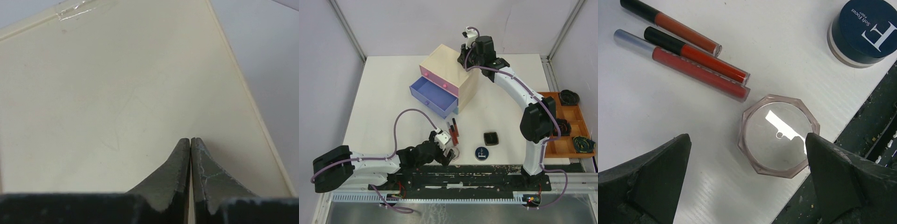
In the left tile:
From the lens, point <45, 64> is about 7.5 inches away.
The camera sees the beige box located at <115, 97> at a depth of 6.7 inches.
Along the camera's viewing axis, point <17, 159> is 6.9 inches out.
